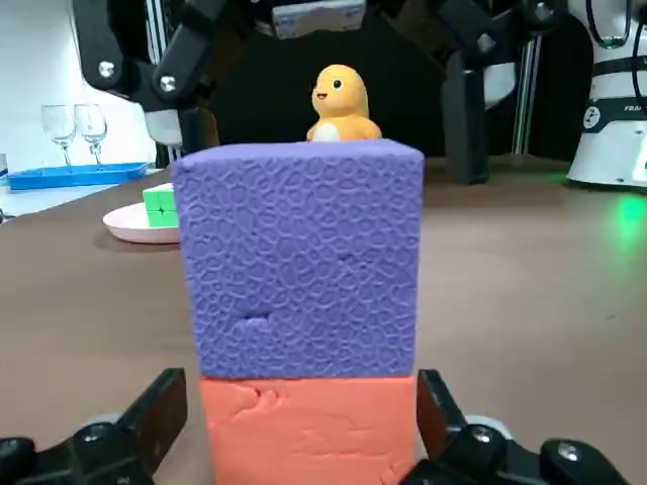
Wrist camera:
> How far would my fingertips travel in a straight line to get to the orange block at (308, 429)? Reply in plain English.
4.4cm away.
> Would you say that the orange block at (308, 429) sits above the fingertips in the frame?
No.
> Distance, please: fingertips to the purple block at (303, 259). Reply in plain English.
About 7.5cm.
